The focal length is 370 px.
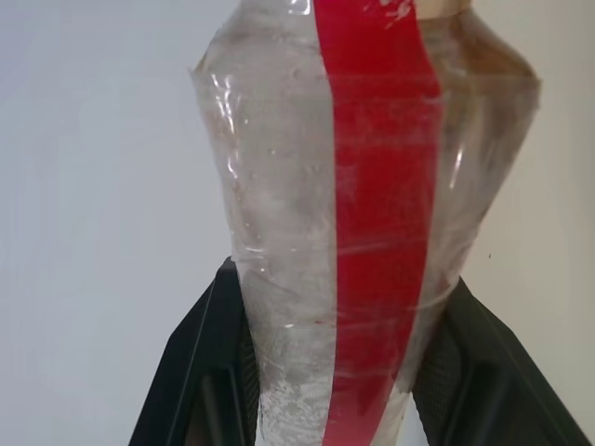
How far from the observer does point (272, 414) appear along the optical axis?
8.0 centimetres

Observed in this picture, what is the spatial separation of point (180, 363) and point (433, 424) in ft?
0.159

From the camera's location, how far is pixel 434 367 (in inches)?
2.70

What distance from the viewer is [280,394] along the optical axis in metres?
0.075

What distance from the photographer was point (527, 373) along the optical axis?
2.54 inches

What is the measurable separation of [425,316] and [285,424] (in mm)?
39

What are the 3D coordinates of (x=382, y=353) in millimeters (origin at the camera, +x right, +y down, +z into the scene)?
(16, 23, 67)

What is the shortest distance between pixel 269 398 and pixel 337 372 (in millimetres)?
18

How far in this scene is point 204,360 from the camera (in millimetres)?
62

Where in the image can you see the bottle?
(372, 205)

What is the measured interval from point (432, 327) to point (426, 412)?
1.9 cm

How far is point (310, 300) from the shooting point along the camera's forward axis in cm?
6.4

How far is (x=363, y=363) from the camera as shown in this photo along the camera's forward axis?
0.068 meters

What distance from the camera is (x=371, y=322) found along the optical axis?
6.4 cm

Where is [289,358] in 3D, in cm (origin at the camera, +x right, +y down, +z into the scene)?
(-0.1, 2.5, 7.0)
